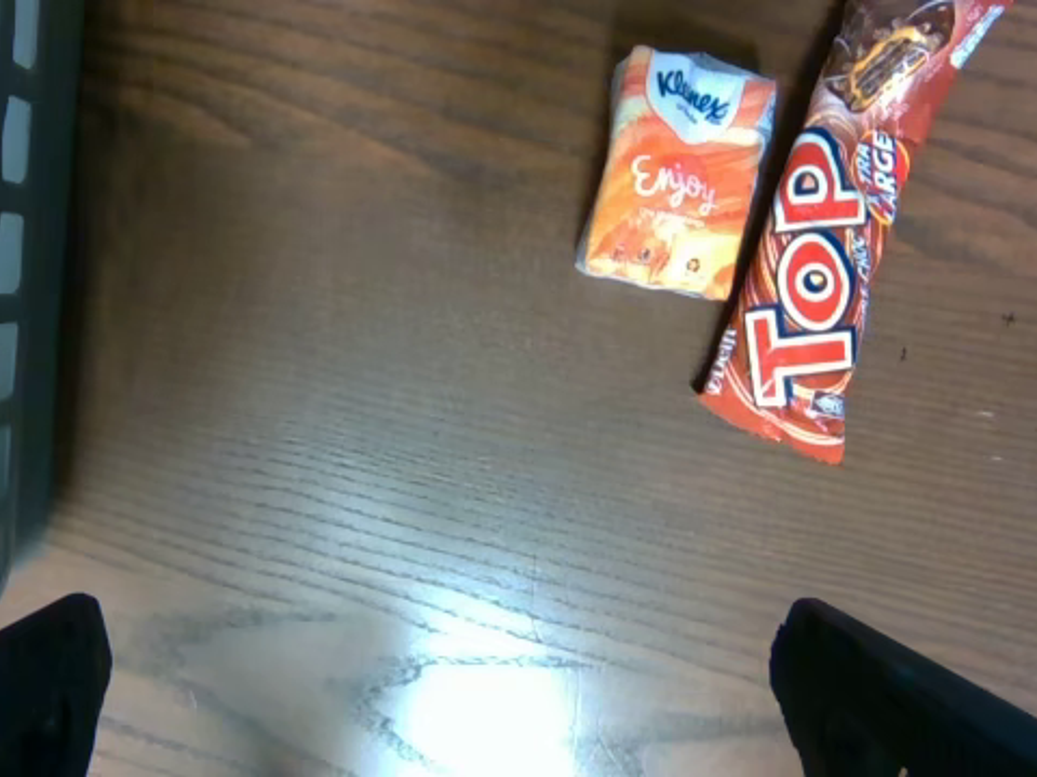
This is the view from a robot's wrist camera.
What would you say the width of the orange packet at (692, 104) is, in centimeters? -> about 5.0 cm
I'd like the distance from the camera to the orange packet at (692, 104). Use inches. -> about 8.8 in
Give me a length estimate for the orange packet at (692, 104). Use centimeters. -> about 7.6 cm
